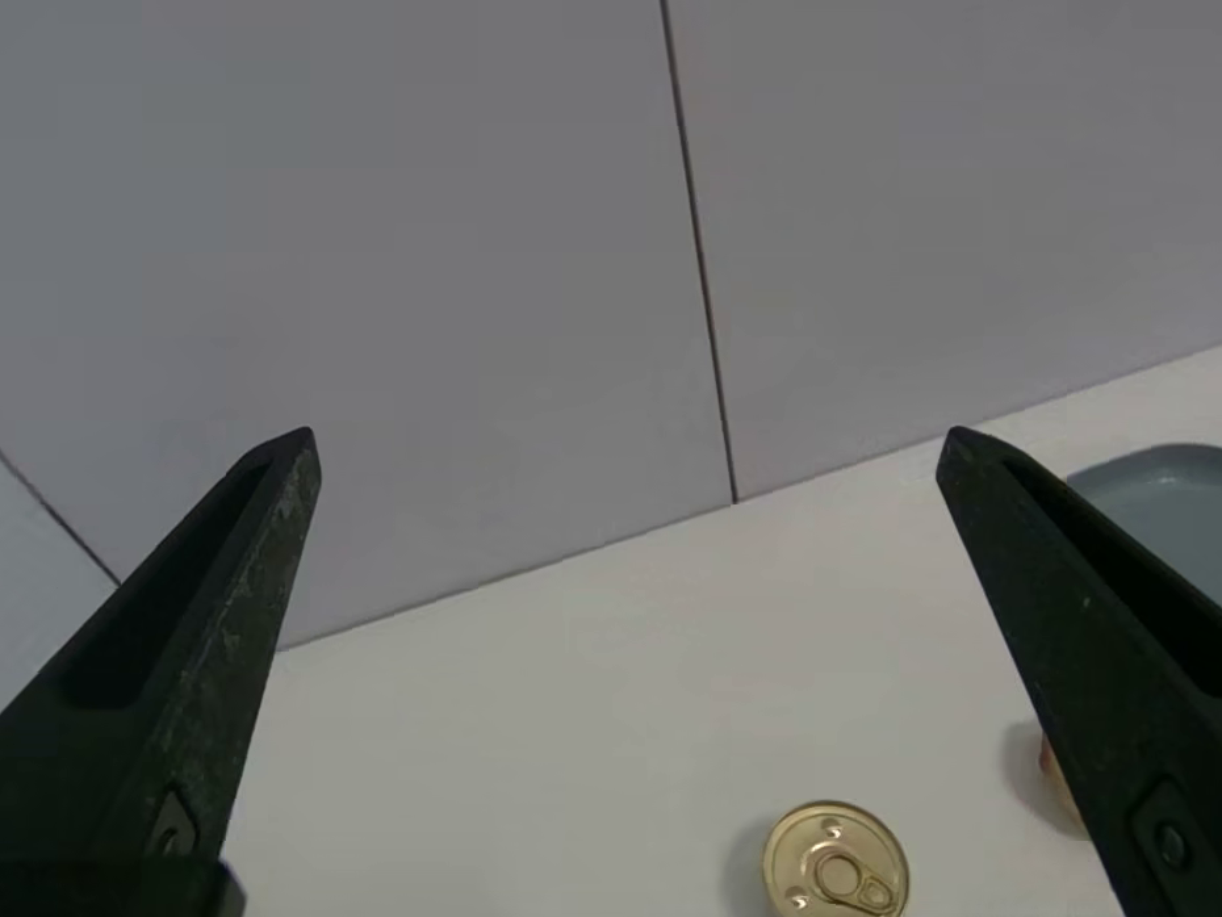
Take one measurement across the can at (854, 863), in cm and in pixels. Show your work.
Actual size: about 6.5 cm
Endpoints: (761, 863), (907, 863)
Size in the image = 907 - 761 = 146 px
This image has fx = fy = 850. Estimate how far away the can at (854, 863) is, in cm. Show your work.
Distance from the camera = focal length * actual size / size in the image = 850 * 6.5 / 146 = 37.8 cm
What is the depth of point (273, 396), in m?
0.475
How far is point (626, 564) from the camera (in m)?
0.606
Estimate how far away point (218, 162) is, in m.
0.390
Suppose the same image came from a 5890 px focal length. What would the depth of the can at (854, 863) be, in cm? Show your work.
Distance from the camera = focal length * actual size / size in the image = 5890 * 6.5 / 146 = 262.2 cm
